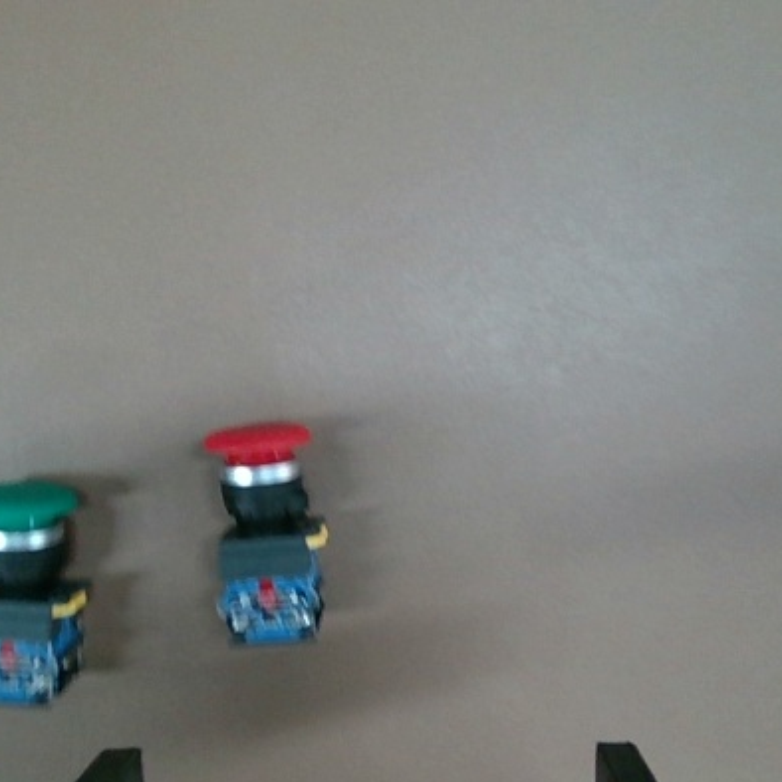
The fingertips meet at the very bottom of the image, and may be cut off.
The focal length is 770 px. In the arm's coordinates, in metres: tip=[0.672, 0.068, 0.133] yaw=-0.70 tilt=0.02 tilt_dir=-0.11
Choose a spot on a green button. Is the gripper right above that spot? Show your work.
Green button: pixel (30, 505)
Spot straight below the gripper: (386, 588)
Error right in the image ≈ -0.124 m
Error up in the image ≈ 0.040 m
Image right, in the arm's axes = (cos(yaw), sin(yaw)) = (cos(-0.70), sin(-0.70)) = (0.765, -0.644)
Image up, in the arm's axes = (-sin(yaw), cos(yaw)) = (0.644, 0.765)
Move = error right · image right + error up · image up = -0.124 · (0.765, -0.644) + 0.040 · (0.644, 0.765) = (-0.069, 0.110) m
Target = tip + move = (0.672, 0.068) + (-0.069, 0.110) = (0.603, 0.178) m
Length of the move = √((-0.069)² + 0.110²) = 0.130 m
Lined up (within 0.02 m)? 0.130 ≥ 0.02, so no
